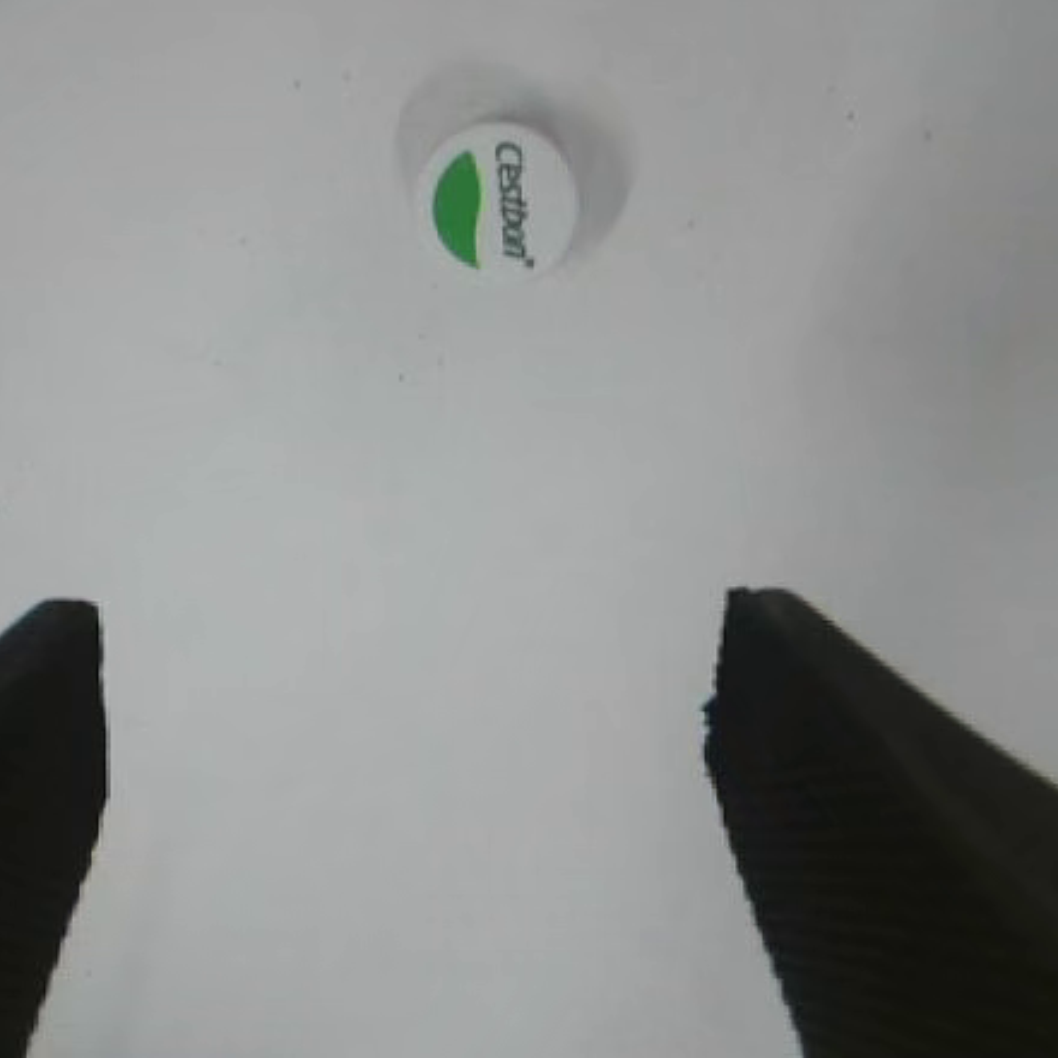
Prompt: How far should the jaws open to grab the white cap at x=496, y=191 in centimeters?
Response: 2.7 cm

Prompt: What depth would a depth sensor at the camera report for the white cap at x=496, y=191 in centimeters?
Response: 20.6 cm

